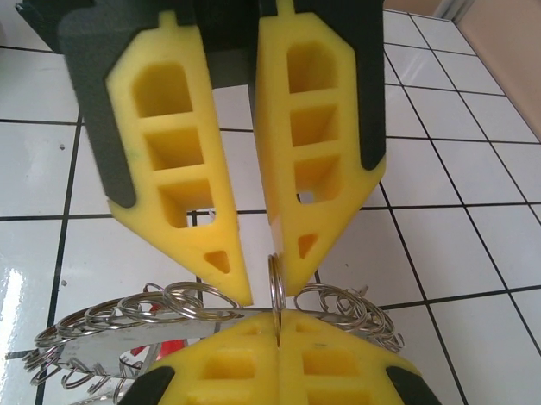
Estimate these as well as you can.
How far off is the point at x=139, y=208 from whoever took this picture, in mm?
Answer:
72 millimeters or so.
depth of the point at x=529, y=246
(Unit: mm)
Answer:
It's about 375 millimeters away.
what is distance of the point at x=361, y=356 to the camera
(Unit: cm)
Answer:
Depth: 6.7 centimeters.
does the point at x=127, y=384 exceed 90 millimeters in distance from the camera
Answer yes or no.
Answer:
yes
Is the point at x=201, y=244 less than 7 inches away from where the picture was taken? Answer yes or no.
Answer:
yes
